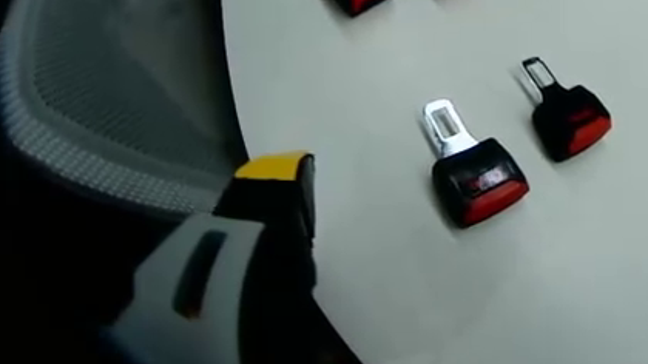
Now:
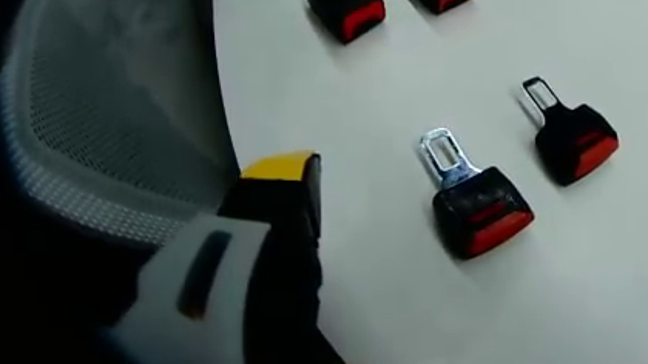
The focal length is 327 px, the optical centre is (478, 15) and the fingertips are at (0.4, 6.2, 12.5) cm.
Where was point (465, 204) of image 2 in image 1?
[463, 174]
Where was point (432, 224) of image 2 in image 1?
[430, 192]
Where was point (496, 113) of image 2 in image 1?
[495, 88]
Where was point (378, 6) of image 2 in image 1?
out of view
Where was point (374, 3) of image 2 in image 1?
out of view
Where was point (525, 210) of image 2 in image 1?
[520, 180]
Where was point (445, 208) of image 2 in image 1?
[443, 177]
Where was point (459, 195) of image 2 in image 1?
[457, 164]
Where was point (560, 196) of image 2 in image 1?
[555, 171]
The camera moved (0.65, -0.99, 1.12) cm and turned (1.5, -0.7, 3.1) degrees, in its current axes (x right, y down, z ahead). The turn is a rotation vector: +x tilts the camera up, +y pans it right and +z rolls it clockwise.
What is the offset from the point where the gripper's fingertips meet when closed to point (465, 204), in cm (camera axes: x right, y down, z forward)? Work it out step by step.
Match in image 1: (463, 174)
Lens distortion: too large to triangulate
Depth ≈ 16.6 cm
Right of the camera ≈ -0.8 cm
Down from the camera ≈ 11.0 cm
From the fingertips = (right, down, depth) - fingertips = (-0.8, 11.0, 16.6) - (0.4, 6.2, 12.5) = (-1.2, 4.8, 4.1) cm
Between the fingers? no
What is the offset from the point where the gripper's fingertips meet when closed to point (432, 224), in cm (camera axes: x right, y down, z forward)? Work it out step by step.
Match in image 1: (430, 192)
Lens distortion: too large to triangulate
Depth ≈ 17.3 cm
Right of the camera ≈ -2.9 cm
Down from the camera ≈ 13.1 cm
From the fingertips = (right, down, depth) - fingertips = (-2.9, 13.1, 17.3) - (0.4, 6.2, 12.5) = (-3.3, 6.9, 4.8) cm
Between the fingers? no
